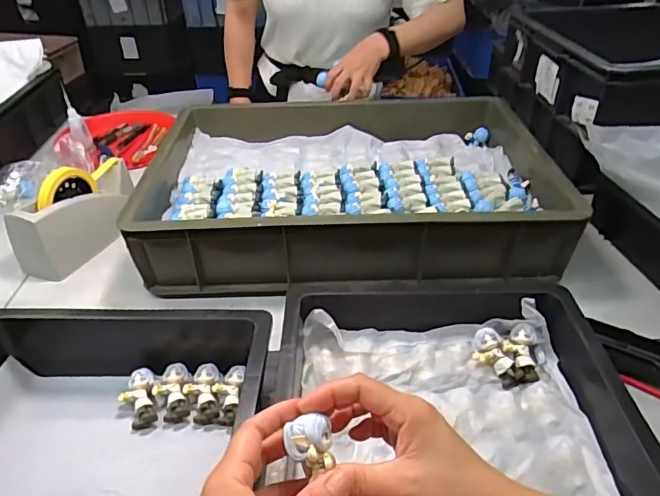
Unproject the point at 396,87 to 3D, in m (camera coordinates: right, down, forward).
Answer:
(0.265, -0.638, 1.994)

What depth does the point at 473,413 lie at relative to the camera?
0.478 metres

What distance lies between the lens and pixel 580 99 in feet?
2.355

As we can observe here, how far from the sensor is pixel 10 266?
28.14 inches

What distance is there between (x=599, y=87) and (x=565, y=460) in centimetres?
48.3

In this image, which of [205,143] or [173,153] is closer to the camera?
[173,153]

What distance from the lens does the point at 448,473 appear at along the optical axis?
291mm

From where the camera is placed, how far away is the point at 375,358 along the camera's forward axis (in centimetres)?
53.9

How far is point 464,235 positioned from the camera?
2.055 ft

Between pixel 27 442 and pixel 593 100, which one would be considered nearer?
pixel 27 442

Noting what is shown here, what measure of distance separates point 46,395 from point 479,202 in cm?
57.1

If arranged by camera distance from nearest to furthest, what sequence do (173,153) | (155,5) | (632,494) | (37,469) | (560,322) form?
(632,494) < (37,469) < (560,322) < (173,153) < (155,5)

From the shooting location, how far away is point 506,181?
728 mm

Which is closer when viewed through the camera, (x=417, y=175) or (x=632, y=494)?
(x=632, y=494)

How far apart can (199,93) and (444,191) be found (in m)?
1.110

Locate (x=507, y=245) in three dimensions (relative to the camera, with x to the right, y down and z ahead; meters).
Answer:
(0.222, -0.004, 0.625)

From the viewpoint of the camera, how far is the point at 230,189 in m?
0.727

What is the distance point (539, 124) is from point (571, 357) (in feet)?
1.799

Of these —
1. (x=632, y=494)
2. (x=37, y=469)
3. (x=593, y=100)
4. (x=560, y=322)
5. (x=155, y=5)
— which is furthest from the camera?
(x=155, y=5)

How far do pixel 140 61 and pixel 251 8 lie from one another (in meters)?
1.257

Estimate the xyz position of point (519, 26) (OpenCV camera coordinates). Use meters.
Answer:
(0.328, -0.383, 0.865)

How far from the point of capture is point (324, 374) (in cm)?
52.2

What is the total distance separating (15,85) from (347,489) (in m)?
1.060
